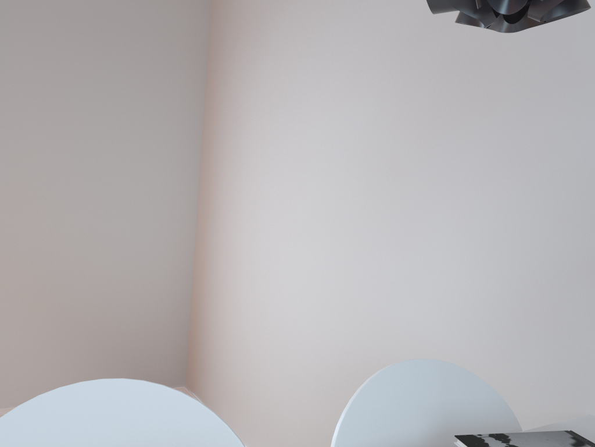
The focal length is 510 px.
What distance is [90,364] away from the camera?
2684mm

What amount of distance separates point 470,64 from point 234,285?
4.99 feet

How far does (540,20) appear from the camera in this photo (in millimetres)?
432

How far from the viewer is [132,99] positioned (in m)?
2.72

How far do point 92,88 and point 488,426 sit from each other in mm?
2376

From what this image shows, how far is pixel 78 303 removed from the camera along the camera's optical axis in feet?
8.65

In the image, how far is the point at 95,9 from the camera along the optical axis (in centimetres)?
260

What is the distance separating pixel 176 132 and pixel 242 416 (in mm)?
1513

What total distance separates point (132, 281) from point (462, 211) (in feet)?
6.44

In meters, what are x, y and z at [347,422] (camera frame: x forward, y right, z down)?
(0.82, 0.11, 0.33)

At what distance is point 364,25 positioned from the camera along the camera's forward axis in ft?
5.56

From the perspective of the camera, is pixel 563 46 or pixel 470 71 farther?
pixel 470 71

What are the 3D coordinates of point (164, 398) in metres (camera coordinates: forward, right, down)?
(0.72, -0.17, 0.25)

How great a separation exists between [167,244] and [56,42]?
116 centimetres

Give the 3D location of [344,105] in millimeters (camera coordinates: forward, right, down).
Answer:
(1767, 215, -386)

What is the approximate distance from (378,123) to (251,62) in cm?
102

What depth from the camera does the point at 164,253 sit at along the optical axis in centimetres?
285

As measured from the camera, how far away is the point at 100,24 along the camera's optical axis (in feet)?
8.57

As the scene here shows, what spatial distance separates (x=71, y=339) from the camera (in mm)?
2630

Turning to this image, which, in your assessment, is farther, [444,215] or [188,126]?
[188,126]

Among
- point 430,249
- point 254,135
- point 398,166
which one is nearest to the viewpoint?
point 430,249

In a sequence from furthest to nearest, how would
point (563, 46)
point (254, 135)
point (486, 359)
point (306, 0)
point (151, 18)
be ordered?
point (151, 18), point (254, 135), point (306, 0), point (486, 359), point (563, 46)
